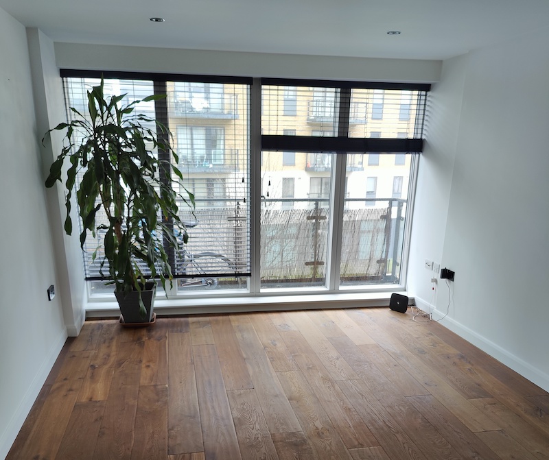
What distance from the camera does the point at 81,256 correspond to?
3258 mm

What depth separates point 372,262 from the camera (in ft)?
12.7

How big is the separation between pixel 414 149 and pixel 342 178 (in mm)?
740

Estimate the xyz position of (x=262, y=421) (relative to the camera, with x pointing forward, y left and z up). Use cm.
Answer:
(210, 7, -109)

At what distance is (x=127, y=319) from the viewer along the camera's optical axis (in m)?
3.20

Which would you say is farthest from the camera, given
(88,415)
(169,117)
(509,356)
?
(169,117)

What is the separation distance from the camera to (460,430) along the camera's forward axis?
6.78 feet

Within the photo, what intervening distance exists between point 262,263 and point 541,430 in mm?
2407

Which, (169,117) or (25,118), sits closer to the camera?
(25,118)

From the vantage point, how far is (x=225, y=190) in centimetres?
339

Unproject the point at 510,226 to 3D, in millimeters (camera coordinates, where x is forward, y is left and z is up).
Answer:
(2670, -1693, 25)

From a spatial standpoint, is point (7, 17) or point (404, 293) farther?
point (404, 293)

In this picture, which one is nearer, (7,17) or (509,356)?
(7,17)

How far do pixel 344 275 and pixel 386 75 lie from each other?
1950 mm

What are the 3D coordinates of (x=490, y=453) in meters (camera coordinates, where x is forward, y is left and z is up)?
(1.91, -1.11, -1.15)

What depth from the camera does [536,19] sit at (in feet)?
7.27

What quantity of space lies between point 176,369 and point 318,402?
101cm

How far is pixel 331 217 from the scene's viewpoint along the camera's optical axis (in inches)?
144

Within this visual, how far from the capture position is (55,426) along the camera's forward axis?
205 centimetres

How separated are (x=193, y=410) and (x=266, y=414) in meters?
0.43

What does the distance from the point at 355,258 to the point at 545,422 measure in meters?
2.02

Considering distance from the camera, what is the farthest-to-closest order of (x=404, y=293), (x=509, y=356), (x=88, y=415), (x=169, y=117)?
(x=404, y=293)
(x=169, y=117)
(x=509, y=356)
(x=88, y=415)

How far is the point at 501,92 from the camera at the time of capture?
272 centimetres
